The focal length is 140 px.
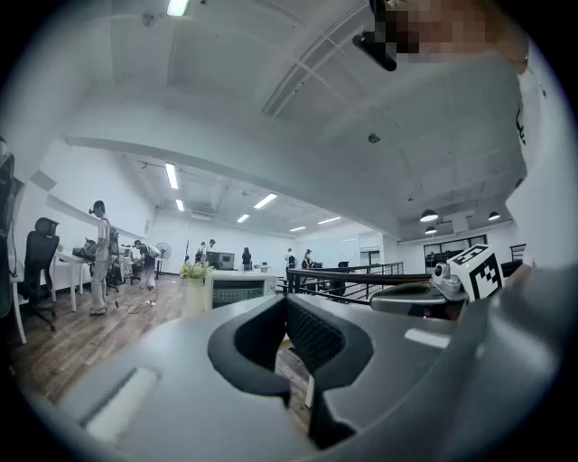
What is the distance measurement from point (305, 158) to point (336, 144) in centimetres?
102.3

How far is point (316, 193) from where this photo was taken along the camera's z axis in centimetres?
228.1

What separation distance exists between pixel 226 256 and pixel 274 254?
2.90 metres

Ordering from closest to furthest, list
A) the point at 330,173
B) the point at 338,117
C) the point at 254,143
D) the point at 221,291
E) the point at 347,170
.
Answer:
the point at 221,291
the point at 254,143
the point at 338,117
the point at 330,173
the point at 347,170

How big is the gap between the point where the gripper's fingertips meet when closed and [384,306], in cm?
14.5

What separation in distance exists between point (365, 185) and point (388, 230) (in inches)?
89.36

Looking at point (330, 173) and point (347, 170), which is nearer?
point (330, 173)

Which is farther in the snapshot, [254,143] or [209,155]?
[254,143]

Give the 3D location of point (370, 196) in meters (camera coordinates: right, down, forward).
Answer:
(2.564, -1.012, 3.702)

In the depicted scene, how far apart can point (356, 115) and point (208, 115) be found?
7.896ft

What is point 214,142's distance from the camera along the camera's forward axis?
1367 mm

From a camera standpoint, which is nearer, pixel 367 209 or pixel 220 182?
pixel 367 209

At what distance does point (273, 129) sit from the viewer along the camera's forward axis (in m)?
1.92

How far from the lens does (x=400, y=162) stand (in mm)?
2741

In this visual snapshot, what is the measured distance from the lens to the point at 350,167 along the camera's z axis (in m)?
3.17

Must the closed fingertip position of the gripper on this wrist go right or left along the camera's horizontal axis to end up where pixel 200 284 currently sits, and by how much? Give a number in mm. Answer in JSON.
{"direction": "left", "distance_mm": 503}

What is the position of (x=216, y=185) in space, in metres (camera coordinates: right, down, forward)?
(-2.334, -1.466, 4.121)

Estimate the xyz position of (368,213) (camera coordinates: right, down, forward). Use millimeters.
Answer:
(2264, -445, 3441)

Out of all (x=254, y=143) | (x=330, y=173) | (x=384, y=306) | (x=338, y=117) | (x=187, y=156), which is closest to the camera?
(x=384, y=306)

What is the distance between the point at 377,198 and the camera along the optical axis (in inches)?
160.24

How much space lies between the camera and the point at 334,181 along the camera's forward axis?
265.7cm

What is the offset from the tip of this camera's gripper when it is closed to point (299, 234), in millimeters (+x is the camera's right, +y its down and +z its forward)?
(590, 171, 6198)

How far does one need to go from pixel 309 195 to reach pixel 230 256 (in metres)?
2.63

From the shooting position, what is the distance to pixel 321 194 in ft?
7.70

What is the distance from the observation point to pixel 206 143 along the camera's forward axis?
4.289 feet

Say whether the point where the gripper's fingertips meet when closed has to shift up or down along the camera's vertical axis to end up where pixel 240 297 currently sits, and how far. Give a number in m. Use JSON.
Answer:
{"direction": "down", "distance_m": 0.367}

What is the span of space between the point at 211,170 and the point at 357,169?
3582 mm
